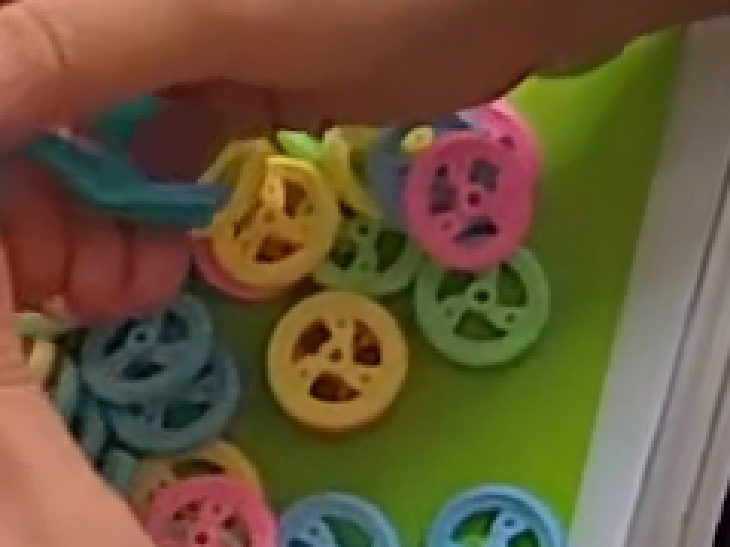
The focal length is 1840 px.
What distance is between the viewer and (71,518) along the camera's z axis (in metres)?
0.307

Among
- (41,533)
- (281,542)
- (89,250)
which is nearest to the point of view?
(41,533)

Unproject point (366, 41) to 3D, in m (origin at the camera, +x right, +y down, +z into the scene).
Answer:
(0.000, -0.042, 0.331)

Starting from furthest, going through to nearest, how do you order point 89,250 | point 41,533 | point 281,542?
1. point 281,542
2. point 89,250
3. point 41,533

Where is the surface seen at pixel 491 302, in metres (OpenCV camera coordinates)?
(0.028, 0.006, 0.407)

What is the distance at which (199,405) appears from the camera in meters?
0.403

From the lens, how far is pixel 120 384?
0.400m

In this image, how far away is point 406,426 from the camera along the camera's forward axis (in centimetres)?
40.4

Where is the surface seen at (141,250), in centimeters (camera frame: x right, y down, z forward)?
(-4.1, -0.4, 34.2)

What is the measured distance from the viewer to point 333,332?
402mm

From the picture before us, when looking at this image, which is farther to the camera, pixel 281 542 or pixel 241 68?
pixel 281 542

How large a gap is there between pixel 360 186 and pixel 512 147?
0.114 feet

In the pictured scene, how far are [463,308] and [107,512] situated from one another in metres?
0.121

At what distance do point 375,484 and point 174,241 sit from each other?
0.287 feet

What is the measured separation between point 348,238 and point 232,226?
2.6 cm

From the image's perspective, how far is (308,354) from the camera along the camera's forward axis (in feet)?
1.316

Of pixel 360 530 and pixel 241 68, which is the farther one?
pixel 360 530

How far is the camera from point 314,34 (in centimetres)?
32.7

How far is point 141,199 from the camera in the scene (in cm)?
33.9

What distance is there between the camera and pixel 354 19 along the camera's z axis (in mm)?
328

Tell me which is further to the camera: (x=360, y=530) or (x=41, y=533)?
(x=360, y=530)
